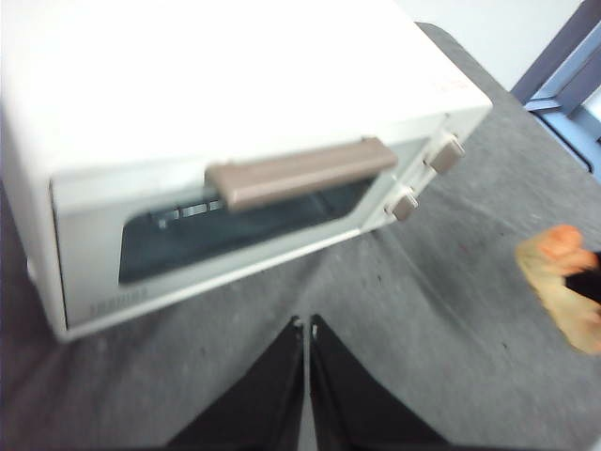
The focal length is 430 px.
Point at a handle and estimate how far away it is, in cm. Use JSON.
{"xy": [300, 174], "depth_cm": 25.5}
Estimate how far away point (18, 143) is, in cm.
18.9
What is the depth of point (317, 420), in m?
0.103
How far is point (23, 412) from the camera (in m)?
0.297
